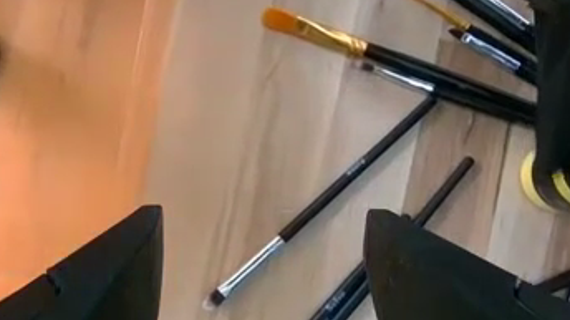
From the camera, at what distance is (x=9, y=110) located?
273 millimetres

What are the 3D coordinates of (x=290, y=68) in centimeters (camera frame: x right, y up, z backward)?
(0.2, 4.8, -28.2)

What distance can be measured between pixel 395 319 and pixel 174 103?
206 mm

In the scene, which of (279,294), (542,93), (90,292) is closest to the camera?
(90,292)

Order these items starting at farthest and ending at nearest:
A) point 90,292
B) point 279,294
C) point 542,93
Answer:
point 279,294
point 542,93
point 90,292

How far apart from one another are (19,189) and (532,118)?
0.864 feet

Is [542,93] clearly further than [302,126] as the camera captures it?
No

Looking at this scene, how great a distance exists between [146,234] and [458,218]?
0.712 feet

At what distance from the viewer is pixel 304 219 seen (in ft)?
0.884

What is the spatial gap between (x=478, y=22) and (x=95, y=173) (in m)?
0.213

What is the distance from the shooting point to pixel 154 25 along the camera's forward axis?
0.919 ft

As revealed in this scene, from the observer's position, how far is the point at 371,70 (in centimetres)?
28.2

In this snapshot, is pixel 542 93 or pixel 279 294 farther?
pixel 279 294

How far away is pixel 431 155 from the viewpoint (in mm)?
280

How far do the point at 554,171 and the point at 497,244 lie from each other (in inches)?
2.12

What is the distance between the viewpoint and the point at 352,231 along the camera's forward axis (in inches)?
10.80

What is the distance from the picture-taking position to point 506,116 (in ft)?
0.917

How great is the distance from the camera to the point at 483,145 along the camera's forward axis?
281 millimetres

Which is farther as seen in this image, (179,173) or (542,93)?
(179,173)

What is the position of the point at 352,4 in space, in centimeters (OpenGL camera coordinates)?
(3.4, 8.2, -28.6)

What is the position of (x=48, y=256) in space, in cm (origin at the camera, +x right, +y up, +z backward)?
(-12.3, -5.0, -26.6)

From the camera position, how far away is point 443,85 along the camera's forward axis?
0.279 m

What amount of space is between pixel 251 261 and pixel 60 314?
209 millimetres
